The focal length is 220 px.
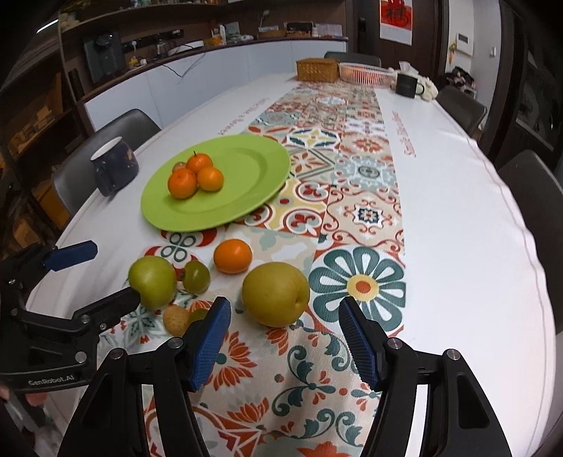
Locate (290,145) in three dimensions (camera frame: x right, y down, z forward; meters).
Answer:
(0.009, -0.164, 0.343)

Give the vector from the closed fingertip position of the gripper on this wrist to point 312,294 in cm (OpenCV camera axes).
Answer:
(2.3, 0.9, 5.3)

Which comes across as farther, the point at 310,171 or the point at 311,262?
the point at 310,171

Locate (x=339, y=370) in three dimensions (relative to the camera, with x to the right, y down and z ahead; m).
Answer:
(0.042, 0.098, 0.141)

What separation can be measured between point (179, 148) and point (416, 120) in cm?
59.7

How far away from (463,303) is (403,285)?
76 millimetres

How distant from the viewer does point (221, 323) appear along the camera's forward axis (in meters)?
0.103

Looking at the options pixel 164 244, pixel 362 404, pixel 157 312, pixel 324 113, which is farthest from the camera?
pixel 324 113

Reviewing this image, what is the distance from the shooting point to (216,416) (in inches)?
4.77

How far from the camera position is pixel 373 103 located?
0.506 meters

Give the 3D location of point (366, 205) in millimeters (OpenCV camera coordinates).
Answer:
(98, -44, 245)

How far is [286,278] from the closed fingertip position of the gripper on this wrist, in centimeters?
2.0

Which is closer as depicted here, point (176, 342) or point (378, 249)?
point (176, 342)

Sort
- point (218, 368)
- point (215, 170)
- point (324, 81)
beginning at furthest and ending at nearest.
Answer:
1. point (324, 81)
2. point (215, 170)
3. point (218, 368)

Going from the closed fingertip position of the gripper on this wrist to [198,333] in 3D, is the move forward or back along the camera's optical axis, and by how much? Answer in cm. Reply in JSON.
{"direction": "back", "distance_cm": 4.5}

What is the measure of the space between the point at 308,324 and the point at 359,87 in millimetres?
868

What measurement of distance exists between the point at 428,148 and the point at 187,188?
44.3 cm

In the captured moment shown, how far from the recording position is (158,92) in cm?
82.8

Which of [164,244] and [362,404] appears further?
[164,244]

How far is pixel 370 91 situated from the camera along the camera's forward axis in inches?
24.04

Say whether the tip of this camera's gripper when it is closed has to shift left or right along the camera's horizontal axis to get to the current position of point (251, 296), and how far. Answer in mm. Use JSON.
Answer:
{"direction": "left", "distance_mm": 24}

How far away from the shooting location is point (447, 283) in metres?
0.173

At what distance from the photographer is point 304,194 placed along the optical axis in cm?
26.1

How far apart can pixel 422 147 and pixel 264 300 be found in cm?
42.0

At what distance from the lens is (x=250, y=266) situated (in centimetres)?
20.4

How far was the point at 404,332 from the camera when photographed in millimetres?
152

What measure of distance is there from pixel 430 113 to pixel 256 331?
2.601ft
